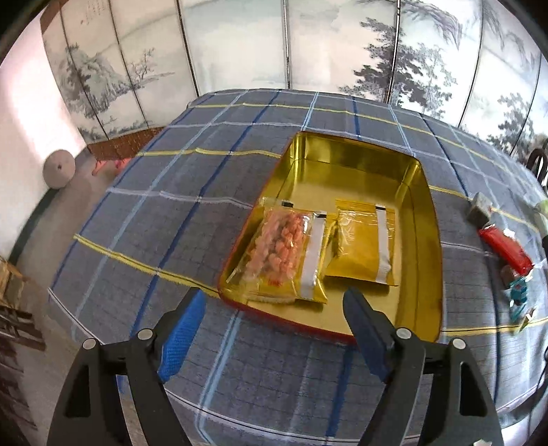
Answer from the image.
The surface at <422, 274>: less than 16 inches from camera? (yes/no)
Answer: Yes.
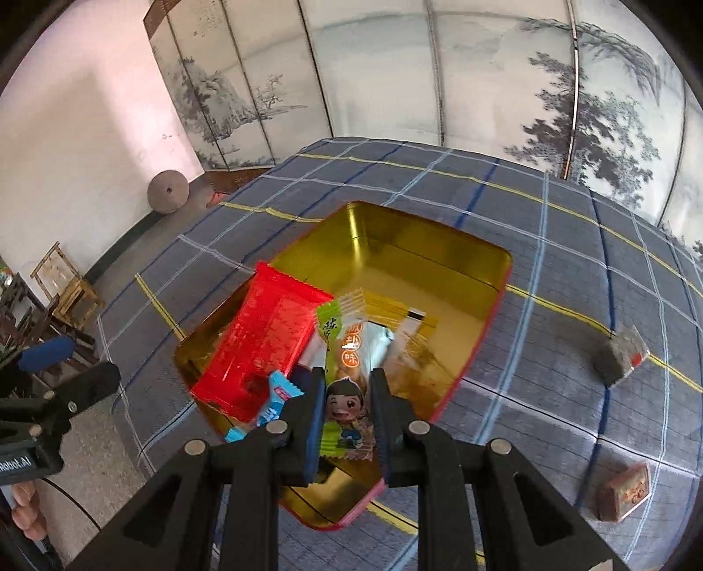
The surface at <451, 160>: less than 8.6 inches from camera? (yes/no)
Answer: No.
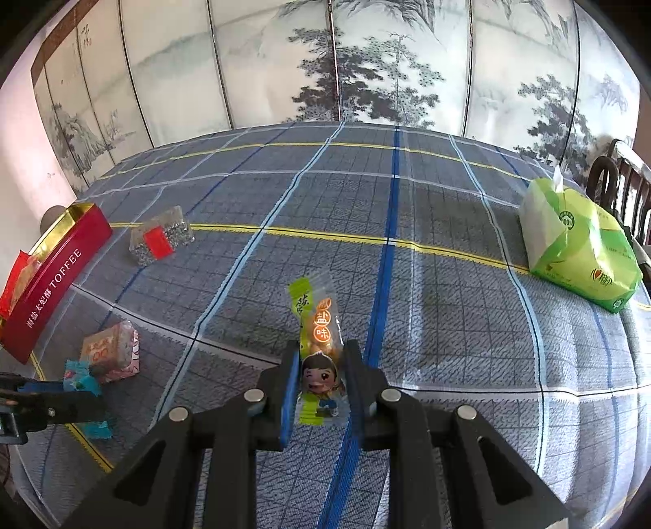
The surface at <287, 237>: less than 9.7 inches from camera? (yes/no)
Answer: Yes.
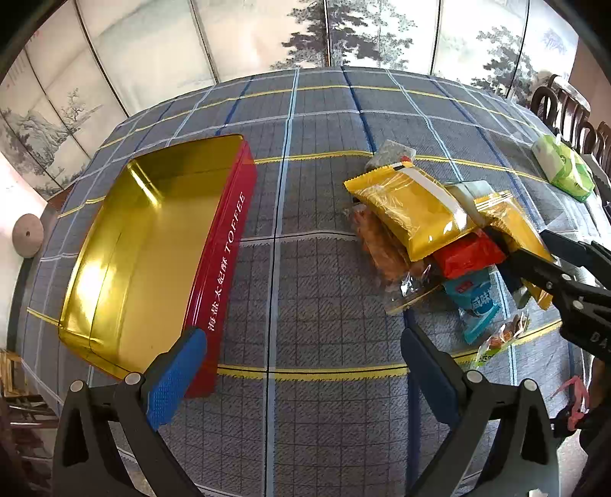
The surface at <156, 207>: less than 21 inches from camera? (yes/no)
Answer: Yes.
